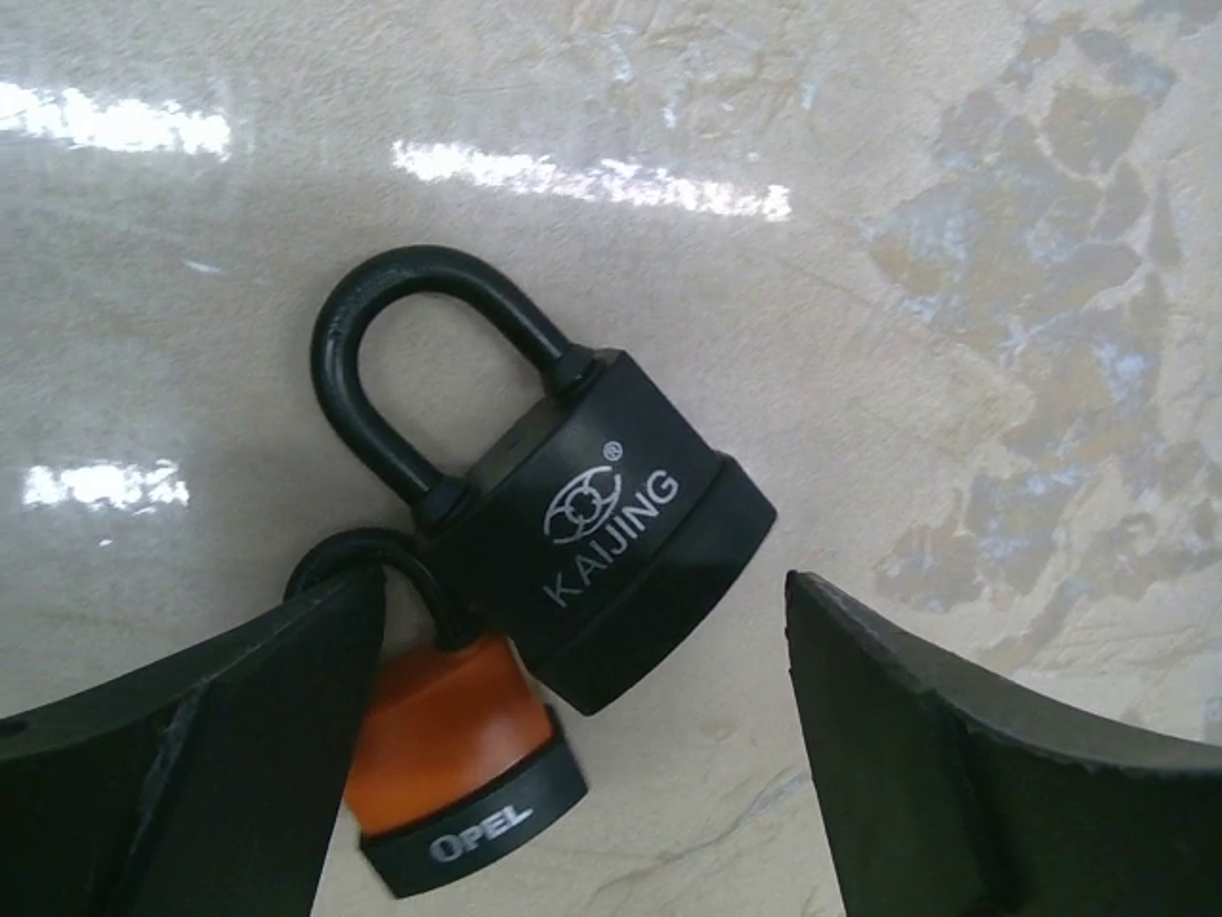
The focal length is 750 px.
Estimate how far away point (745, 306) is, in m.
0.160
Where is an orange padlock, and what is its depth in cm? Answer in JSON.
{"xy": [464, 765], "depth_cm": 14.4}
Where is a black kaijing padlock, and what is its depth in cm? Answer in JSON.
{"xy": [600, 530], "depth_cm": 13.4}
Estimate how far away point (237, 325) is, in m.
0.131
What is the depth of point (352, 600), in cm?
13.0
